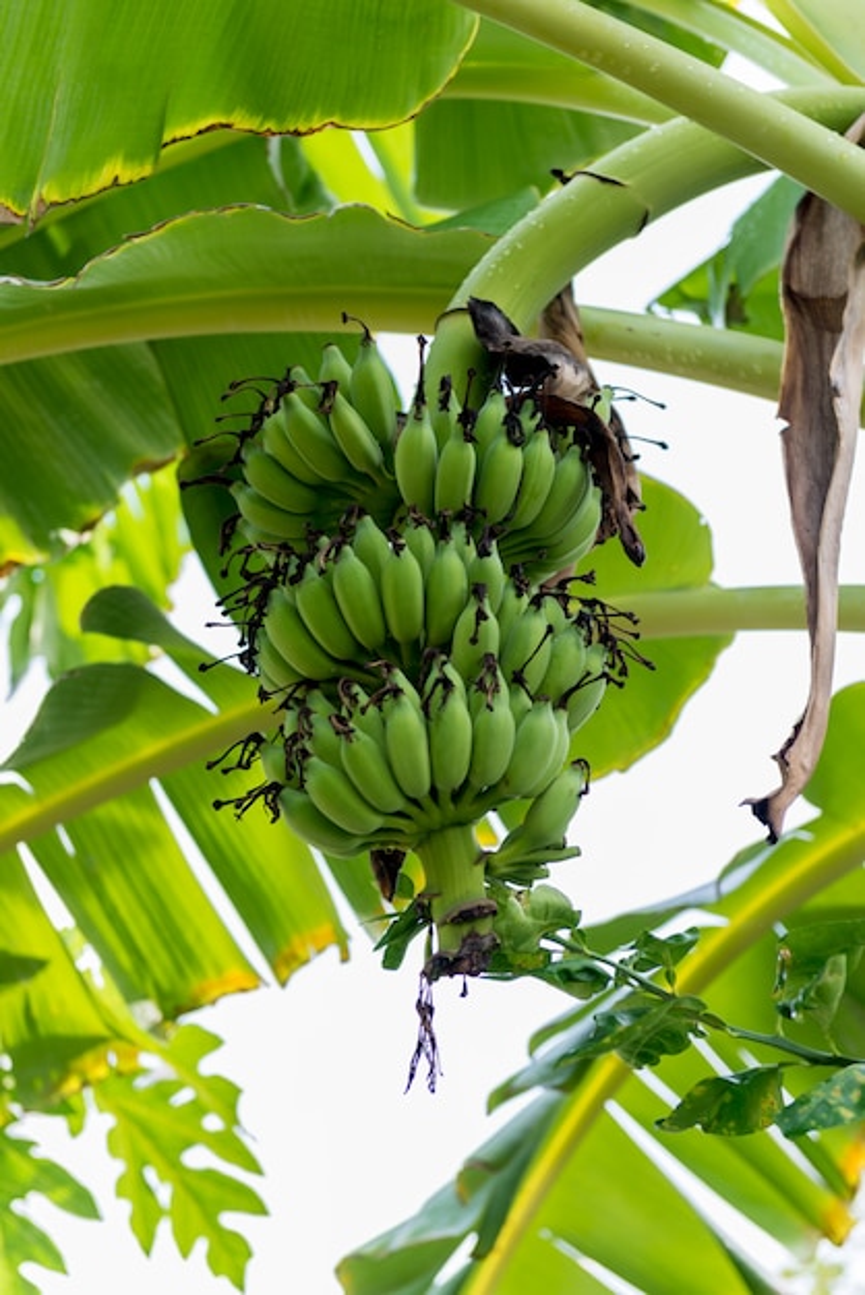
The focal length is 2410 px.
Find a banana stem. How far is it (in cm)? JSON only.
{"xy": [456, 900], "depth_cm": 180.8}
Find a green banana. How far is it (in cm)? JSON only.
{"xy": [406, 737], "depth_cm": 179.0}
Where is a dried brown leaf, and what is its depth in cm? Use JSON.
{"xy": [570, 402], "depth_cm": 192.8}
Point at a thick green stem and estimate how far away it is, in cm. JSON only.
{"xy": [685, 350], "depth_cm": 250.9}
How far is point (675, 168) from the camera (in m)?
2.092
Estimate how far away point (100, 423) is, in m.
3.018
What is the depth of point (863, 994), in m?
2.815
